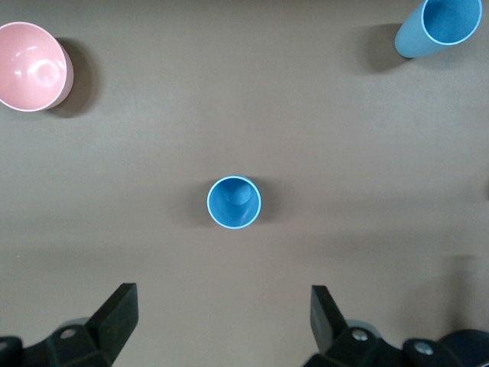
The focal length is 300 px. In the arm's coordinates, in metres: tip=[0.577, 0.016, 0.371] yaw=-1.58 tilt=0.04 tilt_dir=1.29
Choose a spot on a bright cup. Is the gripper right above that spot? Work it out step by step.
Bright cup: pixel (234, 202)
Spot straight below the gripper: (246, 196)
Gap right in the picture ≈ -0.021 m
Gap up in the picture ≈ -0.013 m
Picture right, in the arm's axes = (cos(yaw), sin(yaw)) = (cos(-1.58), sin(-1.58)) = (-0.009, -1.000)
Picture up, in the arm's axes = (-sin(yaw), cos(yaw)) = (1.000, -0.009)
Move = gap right * picture right + gap up * picture up = -0.021 * (-0.009, -1.000) + (-0.013) * (1.000, -0.009) = (-0.013, 0.021) m
Goal = tip + move = (0.577, 0.016) + (-0.013, 0.021) = (0.564, 0.037) m
Length of the move = sqrt((-0.013)^2 + 0.021^2) = 0.025 m
Lined up (within 0.02 m)? 0.025 >= 0.02, so no
